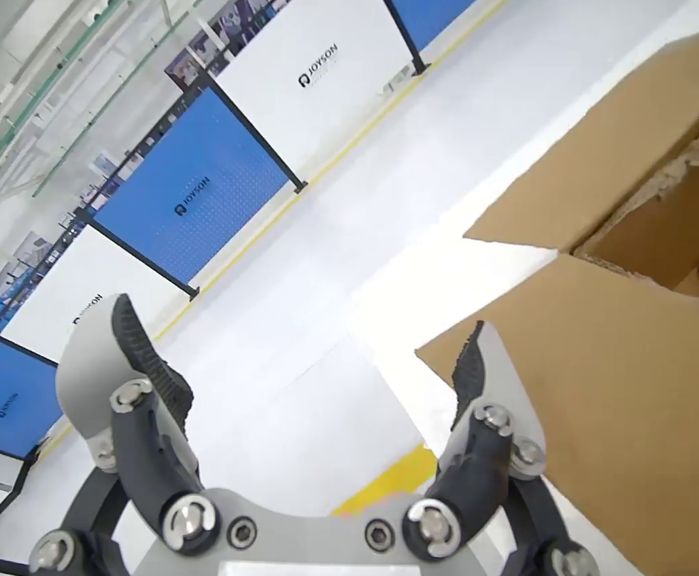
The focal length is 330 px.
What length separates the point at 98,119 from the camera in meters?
4.596

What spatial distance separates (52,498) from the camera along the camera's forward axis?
6.413 feet

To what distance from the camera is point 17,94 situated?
4046 millimetres

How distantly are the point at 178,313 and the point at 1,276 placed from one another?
3.049 meters

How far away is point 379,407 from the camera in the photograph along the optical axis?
3.838ft

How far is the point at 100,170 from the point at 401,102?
13.837ft

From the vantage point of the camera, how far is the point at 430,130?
2157mm

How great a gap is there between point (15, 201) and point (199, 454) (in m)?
4.853

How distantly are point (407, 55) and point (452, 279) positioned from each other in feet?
9.604

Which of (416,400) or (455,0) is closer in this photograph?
(416,400)

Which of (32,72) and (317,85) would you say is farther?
(32,72)

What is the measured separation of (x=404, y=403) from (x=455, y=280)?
0.621ft

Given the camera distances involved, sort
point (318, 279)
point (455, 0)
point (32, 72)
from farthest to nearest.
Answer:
point (32, 72) > point (455, 0) > point (318, 279)

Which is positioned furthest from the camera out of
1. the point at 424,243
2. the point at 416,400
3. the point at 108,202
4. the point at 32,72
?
the point at 32,72

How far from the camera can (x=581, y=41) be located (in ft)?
5.960

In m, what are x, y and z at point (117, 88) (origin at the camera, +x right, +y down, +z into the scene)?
(-3.557, -3.122, 4.617)

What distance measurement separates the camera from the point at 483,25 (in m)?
2.712

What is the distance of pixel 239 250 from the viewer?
109.93 inches

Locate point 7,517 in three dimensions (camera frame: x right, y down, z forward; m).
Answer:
(-2.945, 1.986, 2.150)

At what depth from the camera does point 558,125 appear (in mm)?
557

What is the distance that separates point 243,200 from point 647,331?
279.5 centimetres

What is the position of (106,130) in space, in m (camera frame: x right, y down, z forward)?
(-3.805, -2.522, 4.677)
